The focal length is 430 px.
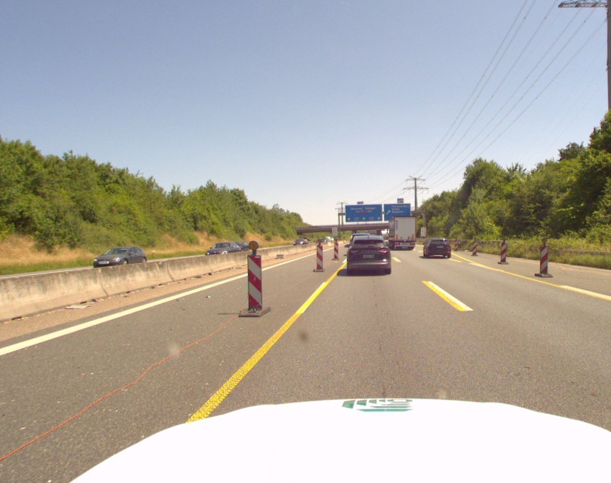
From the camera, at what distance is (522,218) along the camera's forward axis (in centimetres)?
3960

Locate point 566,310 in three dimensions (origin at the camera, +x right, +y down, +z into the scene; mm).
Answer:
(5282, 1385, 8064)

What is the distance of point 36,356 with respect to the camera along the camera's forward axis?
634 centimetres

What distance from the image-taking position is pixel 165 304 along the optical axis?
10855 millimetres

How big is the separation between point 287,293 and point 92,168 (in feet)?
221

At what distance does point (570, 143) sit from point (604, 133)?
15.3 metres

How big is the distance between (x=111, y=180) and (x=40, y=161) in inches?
961

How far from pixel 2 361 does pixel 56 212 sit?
4541cm

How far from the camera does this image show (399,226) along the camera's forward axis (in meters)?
48.8

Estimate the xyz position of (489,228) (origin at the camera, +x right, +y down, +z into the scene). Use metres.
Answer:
(19.66, -1.36, 43.52)

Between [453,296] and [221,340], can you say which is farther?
[453,296]

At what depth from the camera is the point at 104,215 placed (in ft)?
185

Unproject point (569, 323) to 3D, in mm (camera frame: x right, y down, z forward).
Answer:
(4617, 1420, 6961)

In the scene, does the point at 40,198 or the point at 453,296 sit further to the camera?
the point at 40,198

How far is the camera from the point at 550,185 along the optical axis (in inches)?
1412

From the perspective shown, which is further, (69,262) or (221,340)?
(69,262)

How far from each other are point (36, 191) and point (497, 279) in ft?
154

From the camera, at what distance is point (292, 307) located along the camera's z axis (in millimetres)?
9496

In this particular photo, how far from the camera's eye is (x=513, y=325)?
6.94 m

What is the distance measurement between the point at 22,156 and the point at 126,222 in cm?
1557

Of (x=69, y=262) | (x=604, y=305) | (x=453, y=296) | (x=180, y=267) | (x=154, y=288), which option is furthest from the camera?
(x=69, y=262)

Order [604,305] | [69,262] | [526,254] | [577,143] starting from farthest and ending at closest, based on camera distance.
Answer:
[577,143]
[69,262]
[526,254]
[604,305]

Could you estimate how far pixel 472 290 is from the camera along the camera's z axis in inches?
457
